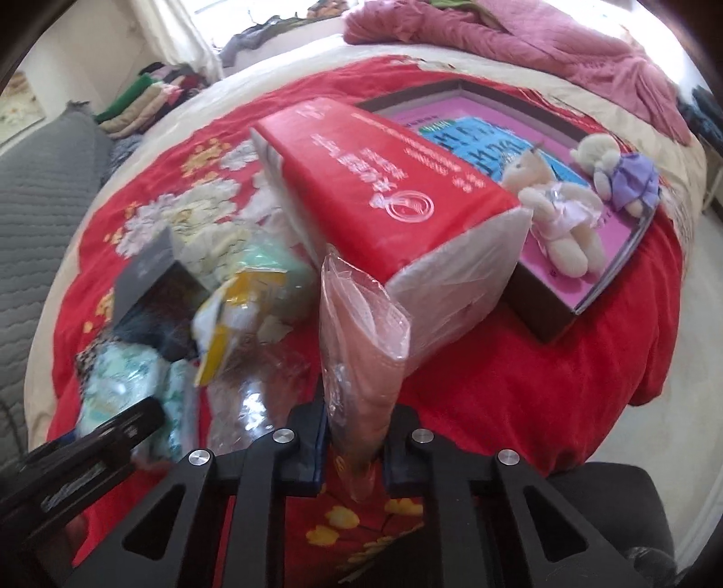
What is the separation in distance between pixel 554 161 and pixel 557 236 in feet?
0.473

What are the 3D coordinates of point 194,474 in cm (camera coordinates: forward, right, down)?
(5.7, -4.4, 4.5)

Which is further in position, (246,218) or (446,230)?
(246,218)

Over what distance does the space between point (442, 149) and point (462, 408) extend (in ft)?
0.407

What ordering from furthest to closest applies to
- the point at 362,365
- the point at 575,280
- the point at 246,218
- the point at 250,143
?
the point at 250,143 > the point at 246,218 > the point at 575,280 > the point at 362,365

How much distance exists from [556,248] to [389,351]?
0.137 metres

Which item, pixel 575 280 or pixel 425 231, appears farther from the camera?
pixel 575 280

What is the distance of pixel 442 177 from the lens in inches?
3.65

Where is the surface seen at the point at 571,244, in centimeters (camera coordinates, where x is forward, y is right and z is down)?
(12.5, 12.7, -3.8)

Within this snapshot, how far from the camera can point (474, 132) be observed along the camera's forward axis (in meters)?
0.235

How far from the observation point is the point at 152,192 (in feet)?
1.218

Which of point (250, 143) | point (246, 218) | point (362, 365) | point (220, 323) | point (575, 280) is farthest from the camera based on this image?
point (250, 143)

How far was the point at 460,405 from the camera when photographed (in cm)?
12.8

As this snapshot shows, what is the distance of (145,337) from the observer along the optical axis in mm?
155

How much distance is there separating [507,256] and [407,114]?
273mm

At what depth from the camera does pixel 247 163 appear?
12.18 inches

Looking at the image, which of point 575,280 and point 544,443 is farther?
point 575,280

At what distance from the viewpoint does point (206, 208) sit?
10.81 inches

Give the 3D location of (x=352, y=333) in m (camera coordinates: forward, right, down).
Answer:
(0.069, -0.001, 0.006)

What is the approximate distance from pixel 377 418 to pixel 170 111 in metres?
1.947

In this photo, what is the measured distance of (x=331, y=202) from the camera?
0.318ft

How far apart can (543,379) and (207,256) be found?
0.921 ft

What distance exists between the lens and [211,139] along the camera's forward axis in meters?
0.398
